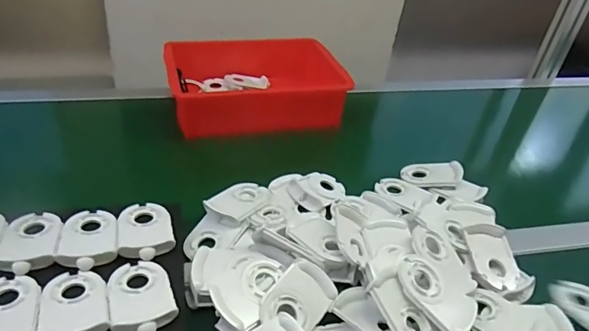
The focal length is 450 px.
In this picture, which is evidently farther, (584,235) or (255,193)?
(584,235)

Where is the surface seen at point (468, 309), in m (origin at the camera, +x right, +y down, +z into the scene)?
(0.174, 0.144, 0.458)

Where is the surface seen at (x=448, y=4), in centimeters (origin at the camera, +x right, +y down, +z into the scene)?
(57.9, -60.9, 176.0)

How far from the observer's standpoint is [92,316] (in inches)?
15.14

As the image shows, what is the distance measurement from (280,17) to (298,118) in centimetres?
96.4

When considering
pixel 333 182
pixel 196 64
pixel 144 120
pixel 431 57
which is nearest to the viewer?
pixel 333 182

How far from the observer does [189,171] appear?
1511 mm

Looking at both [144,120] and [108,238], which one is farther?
[144,120]

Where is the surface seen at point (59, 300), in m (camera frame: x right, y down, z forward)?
(-0.214, 0.123, 0.393)

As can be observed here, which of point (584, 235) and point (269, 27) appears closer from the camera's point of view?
point (584, 235)

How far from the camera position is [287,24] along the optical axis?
5.361 feet

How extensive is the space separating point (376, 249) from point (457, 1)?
1505mm

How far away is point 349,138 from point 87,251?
4.147ft

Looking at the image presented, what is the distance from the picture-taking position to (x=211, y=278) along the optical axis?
17.68 inches

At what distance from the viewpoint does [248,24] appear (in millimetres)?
1560

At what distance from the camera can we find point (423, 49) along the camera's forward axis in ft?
6.054

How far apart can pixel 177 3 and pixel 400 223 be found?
1.092 m

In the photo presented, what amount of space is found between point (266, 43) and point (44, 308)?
0.638 metres

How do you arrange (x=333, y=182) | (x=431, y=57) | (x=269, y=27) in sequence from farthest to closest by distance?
(x=431, y=57)
(x=269, y=27)
(x=333, y=182)

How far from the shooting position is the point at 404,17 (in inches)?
72.07

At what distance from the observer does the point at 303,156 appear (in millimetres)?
1680

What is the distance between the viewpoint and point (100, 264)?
44.2 cm

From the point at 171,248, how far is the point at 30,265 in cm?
13.7
